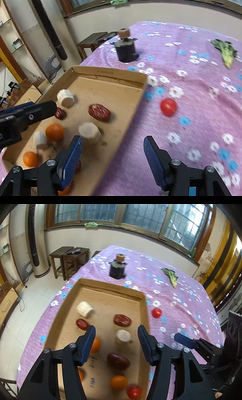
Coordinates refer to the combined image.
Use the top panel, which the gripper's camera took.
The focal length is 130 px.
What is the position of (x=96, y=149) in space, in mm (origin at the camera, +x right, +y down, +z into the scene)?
(-38, 83, 190)

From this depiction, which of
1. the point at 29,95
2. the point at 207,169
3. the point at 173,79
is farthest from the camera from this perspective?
the point at 29,95

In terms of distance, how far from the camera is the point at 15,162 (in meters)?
0.18

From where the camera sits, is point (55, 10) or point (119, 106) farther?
point (55, 10)

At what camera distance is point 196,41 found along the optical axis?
376 mm

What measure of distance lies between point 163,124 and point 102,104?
122 millimetres

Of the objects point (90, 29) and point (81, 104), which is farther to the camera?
point (90, 29)

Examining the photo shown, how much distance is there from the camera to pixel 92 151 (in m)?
0.19

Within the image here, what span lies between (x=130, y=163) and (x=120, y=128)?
63 mm

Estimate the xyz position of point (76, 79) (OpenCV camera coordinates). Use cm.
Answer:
(-12.1, -5.3, 32.9)

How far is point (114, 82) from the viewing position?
0.29 metres

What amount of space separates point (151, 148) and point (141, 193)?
0.315 ft

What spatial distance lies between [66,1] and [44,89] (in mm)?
1472

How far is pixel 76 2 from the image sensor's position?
4.943 feet

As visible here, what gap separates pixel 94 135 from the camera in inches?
7.29

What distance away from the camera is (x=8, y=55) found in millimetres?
1167

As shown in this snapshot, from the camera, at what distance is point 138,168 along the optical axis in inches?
6.34
